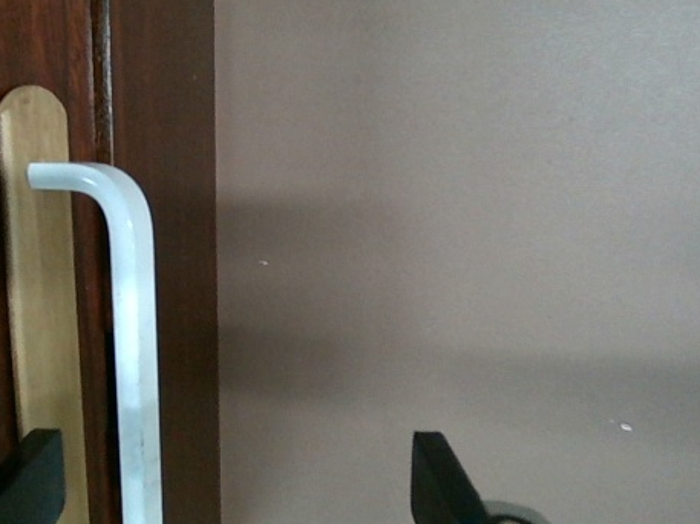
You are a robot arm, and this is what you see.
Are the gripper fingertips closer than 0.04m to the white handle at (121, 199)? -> no
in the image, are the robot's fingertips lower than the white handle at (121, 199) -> yes
